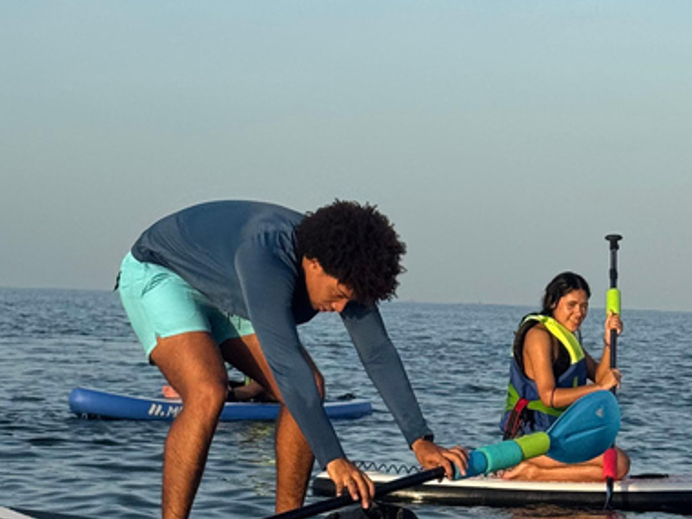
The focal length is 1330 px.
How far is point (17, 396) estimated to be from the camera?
20068 mm

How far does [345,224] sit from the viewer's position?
5488mm

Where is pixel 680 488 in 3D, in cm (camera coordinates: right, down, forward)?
(251, 172, 984)

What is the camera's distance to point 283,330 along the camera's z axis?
217 inches

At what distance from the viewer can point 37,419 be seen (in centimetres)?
1648

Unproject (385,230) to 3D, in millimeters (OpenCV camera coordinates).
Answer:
(163, -120, 5520)

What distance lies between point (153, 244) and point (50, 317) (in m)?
65.0

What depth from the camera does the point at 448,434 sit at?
1620 centimetres

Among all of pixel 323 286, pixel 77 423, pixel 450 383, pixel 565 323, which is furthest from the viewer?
pixel 450 383

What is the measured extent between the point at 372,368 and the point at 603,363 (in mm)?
3981

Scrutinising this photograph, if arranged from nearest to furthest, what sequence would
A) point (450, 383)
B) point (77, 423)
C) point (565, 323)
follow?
point (565, 323) → point (77, 423) → point (450, 383)

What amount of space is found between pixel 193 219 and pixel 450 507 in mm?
4710

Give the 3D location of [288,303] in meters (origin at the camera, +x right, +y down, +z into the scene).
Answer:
(-0.24, 0.18, 5.62)

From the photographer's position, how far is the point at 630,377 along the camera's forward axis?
102 ft

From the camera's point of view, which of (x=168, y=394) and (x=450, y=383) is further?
(x=450, y=383)

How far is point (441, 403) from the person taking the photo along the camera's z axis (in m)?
21.3

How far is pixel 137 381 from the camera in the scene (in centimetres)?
2608

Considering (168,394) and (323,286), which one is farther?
(168,394)

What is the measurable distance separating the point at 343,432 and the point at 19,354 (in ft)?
58.8

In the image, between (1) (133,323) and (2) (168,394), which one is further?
(2) (168,394)

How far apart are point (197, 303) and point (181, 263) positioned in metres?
0.23

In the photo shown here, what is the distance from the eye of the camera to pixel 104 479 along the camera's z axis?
1135cm

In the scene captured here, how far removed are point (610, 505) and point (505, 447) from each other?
169 inches
